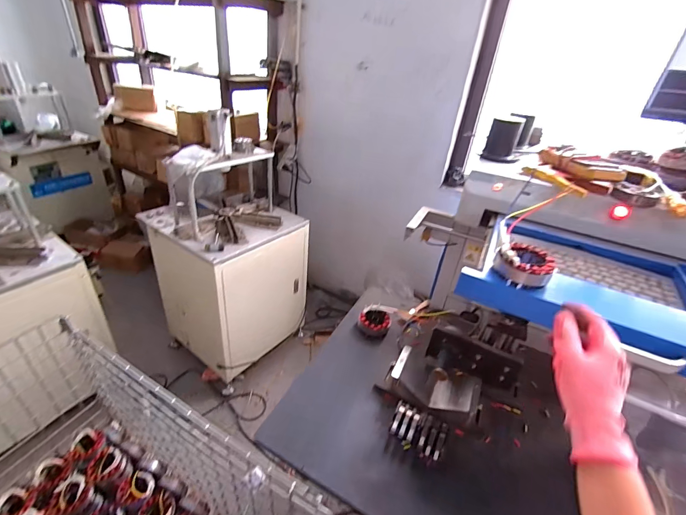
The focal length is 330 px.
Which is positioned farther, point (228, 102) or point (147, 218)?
point (228, 102)

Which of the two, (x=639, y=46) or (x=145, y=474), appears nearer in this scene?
(x=145, y=474)

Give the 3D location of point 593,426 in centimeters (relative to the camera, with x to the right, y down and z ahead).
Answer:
(24.2, 16.3, 34.1)

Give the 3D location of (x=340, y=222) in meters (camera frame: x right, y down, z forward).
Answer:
(-0.021, -0.219, 2.102)

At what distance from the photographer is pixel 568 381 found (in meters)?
0.37

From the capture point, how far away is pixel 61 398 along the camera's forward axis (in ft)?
2.90

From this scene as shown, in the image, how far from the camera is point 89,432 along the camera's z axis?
38.82 inches

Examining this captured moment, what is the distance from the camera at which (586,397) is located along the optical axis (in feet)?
1.16

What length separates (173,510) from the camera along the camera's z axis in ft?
2.95

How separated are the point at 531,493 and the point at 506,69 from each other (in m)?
1.44

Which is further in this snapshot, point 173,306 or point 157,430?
point 173,306

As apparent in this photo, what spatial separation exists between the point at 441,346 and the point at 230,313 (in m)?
0.92

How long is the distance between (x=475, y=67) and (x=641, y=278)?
3.594 feet

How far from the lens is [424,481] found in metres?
0.64

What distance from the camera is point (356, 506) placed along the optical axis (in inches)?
23.73

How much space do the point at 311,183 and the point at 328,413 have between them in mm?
1515

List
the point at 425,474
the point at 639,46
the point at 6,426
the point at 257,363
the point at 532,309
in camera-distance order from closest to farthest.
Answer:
1. the point at 532,309
2. the point at 425,474
3. the point at 6,426
4. the point at 639,46
5. the point at 257,363

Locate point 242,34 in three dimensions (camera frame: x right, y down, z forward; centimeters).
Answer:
(-47.5, -105.4, 153.2)

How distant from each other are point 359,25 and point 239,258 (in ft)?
3.82

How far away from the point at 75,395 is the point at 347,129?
1.60 metres

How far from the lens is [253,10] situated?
152.7 centimetres

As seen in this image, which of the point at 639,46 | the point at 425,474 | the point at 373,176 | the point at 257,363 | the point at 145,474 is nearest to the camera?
the point at 425,474

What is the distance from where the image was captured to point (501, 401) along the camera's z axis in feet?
2.58
